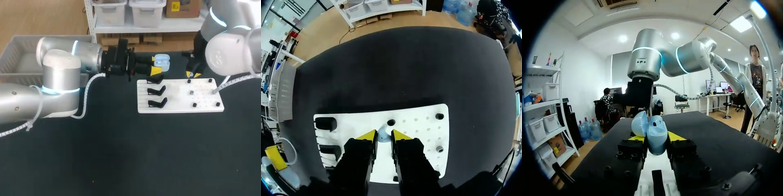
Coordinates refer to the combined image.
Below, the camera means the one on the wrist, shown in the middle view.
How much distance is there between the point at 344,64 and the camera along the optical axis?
0.640 feet

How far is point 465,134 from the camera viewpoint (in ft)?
0.45

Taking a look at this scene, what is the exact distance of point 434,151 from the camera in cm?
13.9

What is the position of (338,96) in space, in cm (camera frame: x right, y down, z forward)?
(-11.5, -0.2, 18.8)

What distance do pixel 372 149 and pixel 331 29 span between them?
216.2 cm

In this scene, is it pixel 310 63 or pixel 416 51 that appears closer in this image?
pixel 416 51

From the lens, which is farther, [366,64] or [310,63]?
[310,63]

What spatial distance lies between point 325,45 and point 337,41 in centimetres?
28.9

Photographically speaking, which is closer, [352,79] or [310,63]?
[352,79]

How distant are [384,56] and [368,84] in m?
0.07

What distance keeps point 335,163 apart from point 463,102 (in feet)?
1.01

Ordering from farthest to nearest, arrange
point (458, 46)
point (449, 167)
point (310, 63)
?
point (310, 63) > point (458, 46) > point (449, 167)

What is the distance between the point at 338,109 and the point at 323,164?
0.19 m

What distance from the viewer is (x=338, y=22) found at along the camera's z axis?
124.6 cm

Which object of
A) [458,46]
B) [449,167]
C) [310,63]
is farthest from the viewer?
[310,63]

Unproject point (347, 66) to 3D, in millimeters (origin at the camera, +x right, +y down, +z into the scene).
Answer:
(-98, -71, 193)

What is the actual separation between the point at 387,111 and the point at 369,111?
0.04 metres

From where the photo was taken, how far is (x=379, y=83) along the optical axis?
17.6 cm

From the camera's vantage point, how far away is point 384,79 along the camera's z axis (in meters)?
0.18

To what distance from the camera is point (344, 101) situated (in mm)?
184

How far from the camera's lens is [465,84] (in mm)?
149

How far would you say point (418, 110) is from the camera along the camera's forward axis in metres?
0.15

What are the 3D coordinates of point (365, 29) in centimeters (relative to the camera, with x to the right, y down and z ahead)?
(-36.3, -97.9, 109.5)
